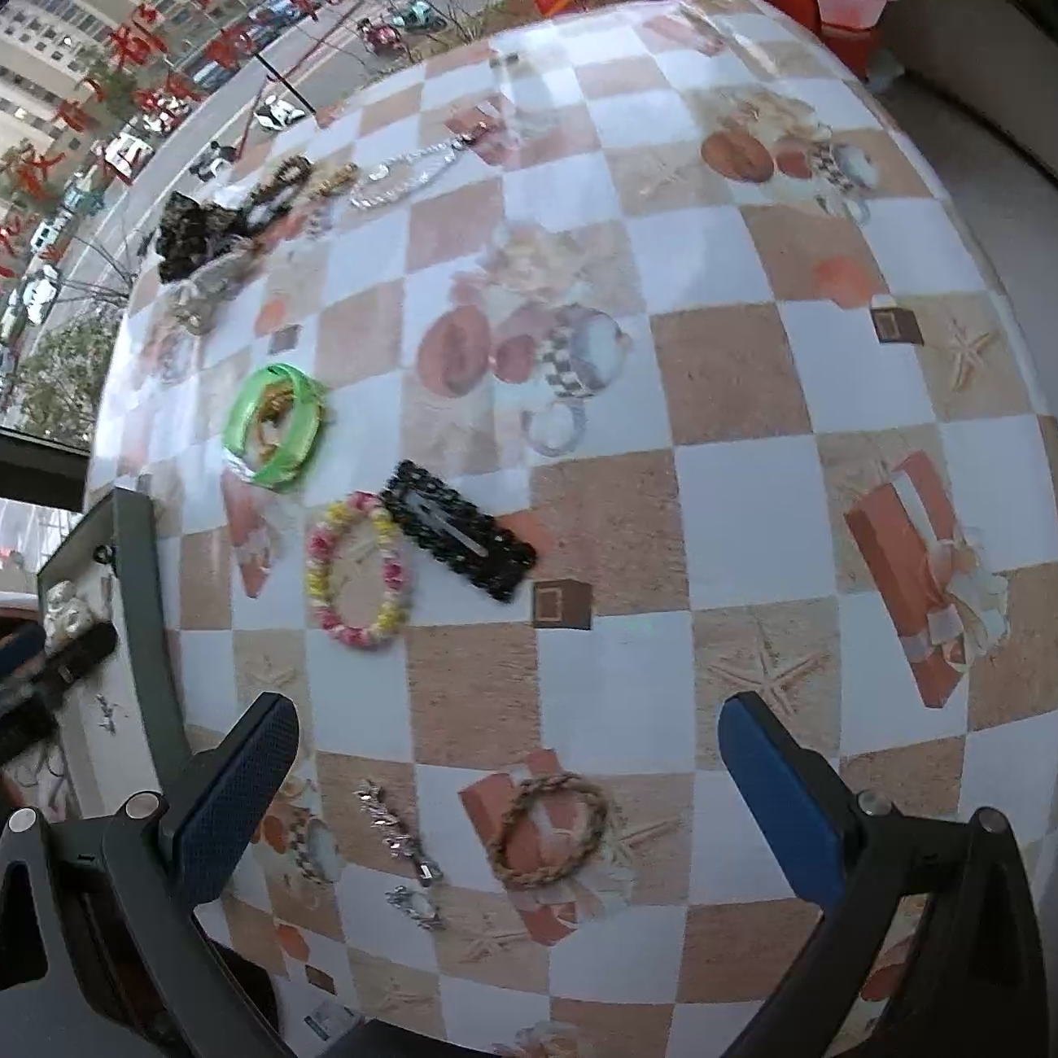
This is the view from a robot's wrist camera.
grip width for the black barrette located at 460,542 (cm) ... 3.1
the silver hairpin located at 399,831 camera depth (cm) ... 21.8
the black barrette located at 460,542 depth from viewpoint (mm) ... 221
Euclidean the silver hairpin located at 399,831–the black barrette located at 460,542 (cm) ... 14.7
